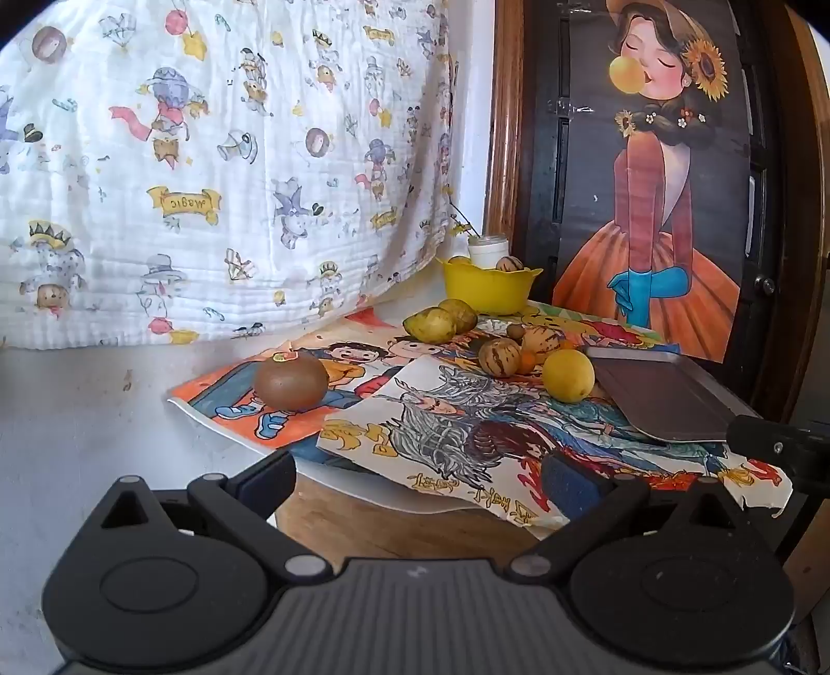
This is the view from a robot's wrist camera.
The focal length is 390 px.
How much is the width of the round brown fruit at pixel (290, 381) in centimeters? Roughly is fine. Spell it out.
four centimetres
Depth of the round brown fruit at pixel (290, 381) from the viewer in centimeters? Roughly is fine. Spell it out.
twenty-nine centimetres
